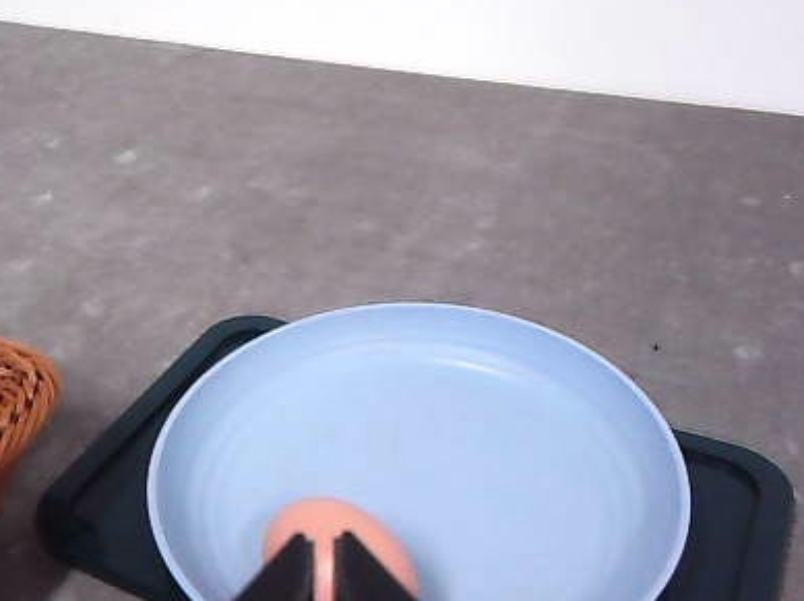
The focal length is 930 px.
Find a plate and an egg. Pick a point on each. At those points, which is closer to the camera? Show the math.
Plate: pixel (519, 463), depth ≈ 38.0 cm
Egg: pixel (323, 519), depth ≈ 31.3 cm
Depths: 31.3 < 38.0
Closer to the camera: egg
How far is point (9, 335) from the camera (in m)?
0.489
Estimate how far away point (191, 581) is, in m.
0.318
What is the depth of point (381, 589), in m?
0.104
